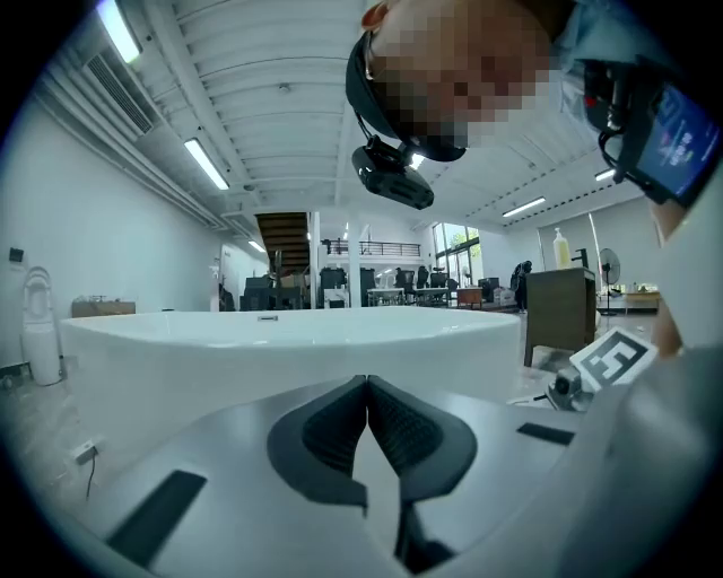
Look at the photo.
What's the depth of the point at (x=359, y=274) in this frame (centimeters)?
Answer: 352.8 cm.
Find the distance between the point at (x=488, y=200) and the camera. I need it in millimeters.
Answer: 3309 mm.
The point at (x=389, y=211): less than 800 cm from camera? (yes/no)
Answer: Yes.
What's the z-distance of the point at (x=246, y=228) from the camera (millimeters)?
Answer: 3885 mm.
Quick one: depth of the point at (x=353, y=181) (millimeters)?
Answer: 2712 mm.
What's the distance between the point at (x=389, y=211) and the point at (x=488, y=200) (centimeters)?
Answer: 248.1 cm.
